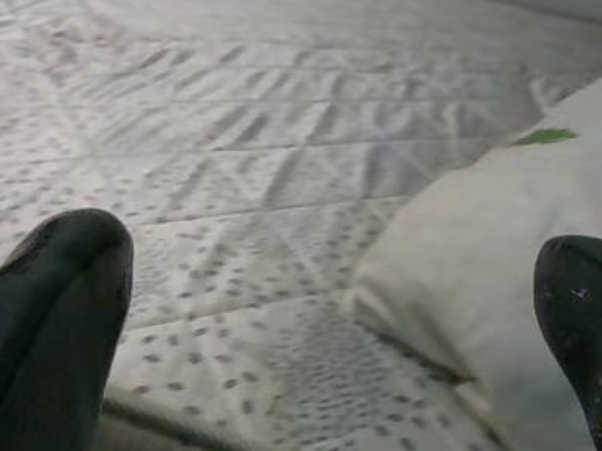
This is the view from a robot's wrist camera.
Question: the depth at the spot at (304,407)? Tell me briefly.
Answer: The spot at (304,407) sits 34.2 cm from the camera.

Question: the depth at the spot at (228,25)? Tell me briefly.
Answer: The spot at (228,25) sits 88.5 cm from the camera.

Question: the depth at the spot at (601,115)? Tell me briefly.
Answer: The spot at (601,115) sits 41.2 cm from the camera.

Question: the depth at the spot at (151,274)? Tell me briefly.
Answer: The spot at (151,274) sits 40.7 cm from the camera.

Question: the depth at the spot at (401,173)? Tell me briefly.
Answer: The spot at (401,173) sits 60.3 cm from the camera.

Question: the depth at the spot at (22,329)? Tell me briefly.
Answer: The spot at (22,329) sits 6.5 cm from the camera.

